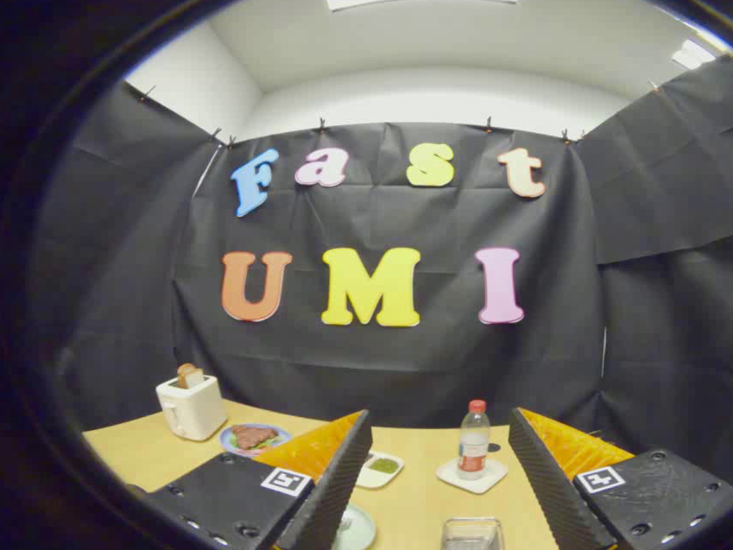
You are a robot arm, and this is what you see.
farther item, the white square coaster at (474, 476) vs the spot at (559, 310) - The spot at (559, 310).
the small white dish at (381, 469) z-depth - 47 cm.
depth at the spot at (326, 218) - 105 cm.
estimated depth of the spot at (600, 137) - 72 cm.
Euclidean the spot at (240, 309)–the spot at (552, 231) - 126 cm.
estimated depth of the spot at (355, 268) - 101 cm.
